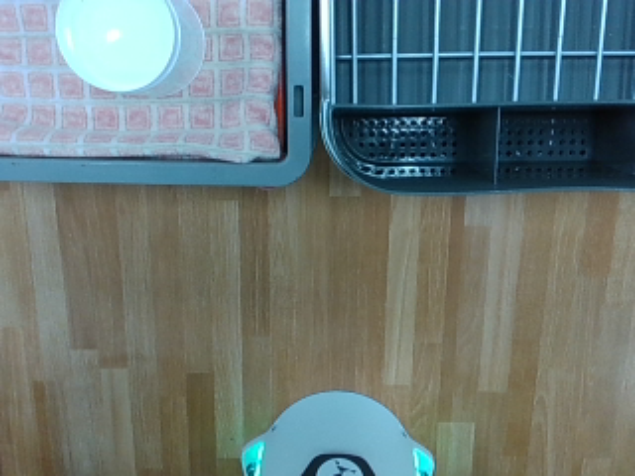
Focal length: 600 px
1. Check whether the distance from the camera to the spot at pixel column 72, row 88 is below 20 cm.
No.
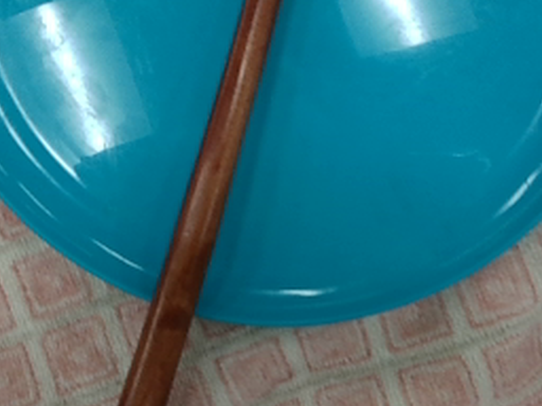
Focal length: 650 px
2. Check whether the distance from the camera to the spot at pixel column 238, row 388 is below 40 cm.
Yes.
